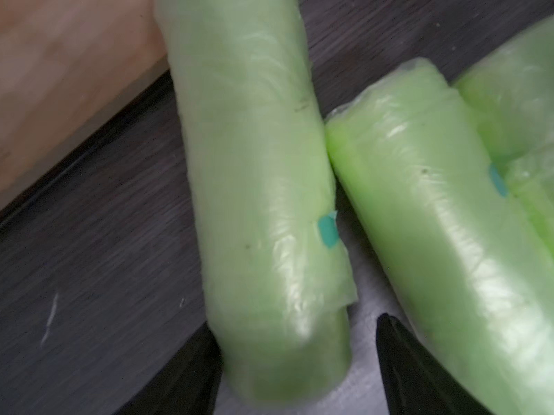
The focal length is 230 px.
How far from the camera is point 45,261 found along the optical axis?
0.12m

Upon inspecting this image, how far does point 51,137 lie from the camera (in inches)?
4.14

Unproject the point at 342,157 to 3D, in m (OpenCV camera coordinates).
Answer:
(0.023, -0.016, 0.079)

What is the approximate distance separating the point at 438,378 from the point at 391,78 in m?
0.09

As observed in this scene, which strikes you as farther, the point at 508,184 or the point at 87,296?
the point at 87,296

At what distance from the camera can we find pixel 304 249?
2.65 inches

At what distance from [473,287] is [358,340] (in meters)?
0.06

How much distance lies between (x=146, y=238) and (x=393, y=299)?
0.393 feet

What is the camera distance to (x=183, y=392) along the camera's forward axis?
72 mm

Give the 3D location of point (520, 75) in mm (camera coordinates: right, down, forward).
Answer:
(79, -40, 67)

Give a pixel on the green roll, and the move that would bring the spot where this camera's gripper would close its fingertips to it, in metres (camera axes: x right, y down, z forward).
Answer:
[256,179], offset (-0.015, -0.055, -0.026)

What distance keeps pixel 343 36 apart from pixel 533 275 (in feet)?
0.39

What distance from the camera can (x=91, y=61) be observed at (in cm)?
10.4

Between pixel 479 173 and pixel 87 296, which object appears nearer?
pixel 479 173

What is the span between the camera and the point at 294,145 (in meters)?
0.07

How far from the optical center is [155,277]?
11.4 centimetres

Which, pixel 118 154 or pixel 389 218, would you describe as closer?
pixel 389 218

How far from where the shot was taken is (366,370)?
108 millimetres
